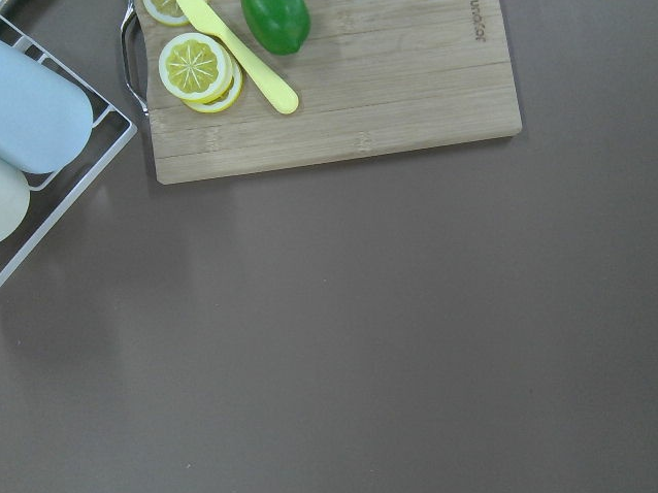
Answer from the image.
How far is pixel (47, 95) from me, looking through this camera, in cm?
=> Roughly 32.9 centimeters.
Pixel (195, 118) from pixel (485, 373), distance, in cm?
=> Close to 34.6 centimeters.
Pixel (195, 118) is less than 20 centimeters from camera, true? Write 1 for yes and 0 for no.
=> 0
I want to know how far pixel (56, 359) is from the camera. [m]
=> Somewhere near 0.421 meters.
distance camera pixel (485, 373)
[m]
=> I'd say 0.429 meters.
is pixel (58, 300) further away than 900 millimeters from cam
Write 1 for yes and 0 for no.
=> 0
